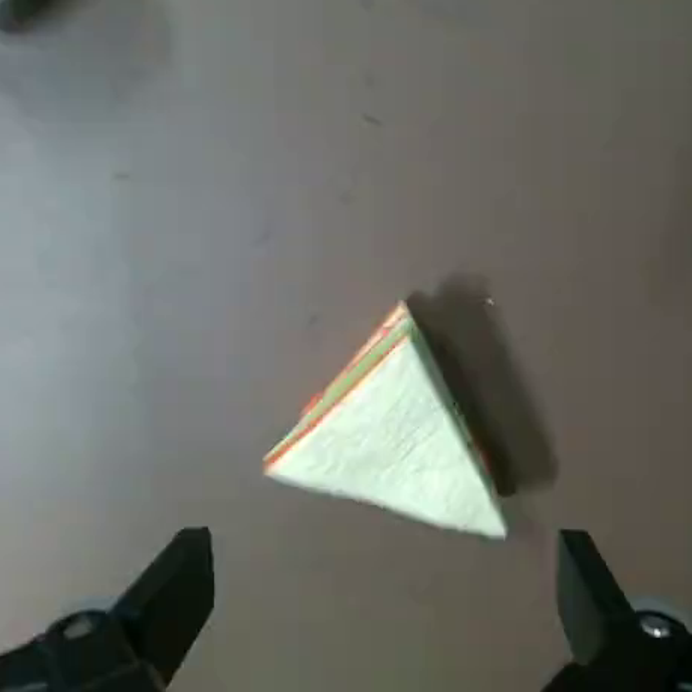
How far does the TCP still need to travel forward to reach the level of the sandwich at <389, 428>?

0.151 m

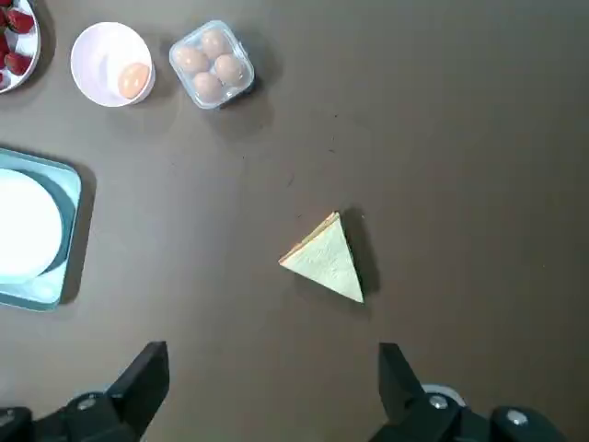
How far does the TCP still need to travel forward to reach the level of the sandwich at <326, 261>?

0.389 m

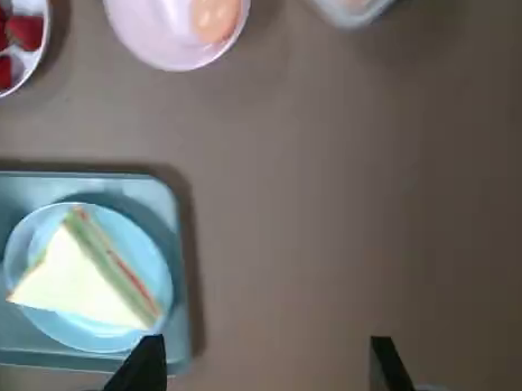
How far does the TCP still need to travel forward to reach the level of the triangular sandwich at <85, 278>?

0.269 m

